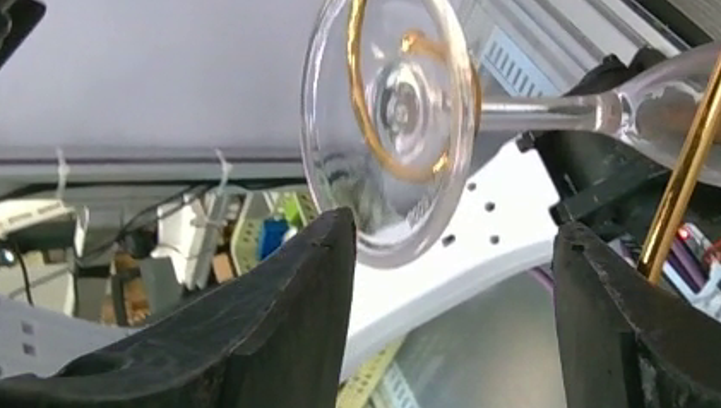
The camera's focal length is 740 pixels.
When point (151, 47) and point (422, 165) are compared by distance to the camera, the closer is point (422, 165).
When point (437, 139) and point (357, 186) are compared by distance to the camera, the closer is point (437, 139).
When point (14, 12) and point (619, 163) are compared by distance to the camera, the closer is point (14, 12).
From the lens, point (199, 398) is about 6.8cm away.
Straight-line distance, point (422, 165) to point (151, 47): 49.4cm.
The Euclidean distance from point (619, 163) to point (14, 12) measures 27.3cm.
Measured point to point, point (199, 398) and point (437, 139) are 10.1cm apart.
